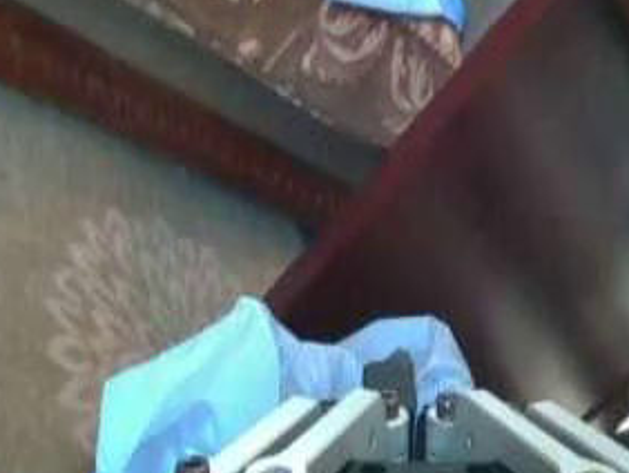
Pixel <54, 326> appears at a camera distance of 90.6 centimeters.
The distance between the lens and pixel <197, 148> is 111.6 centimeters.
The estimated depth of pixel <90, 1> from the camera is 89.5 centimeters.
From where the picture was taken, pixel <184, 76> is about 103.0 centimeters away.
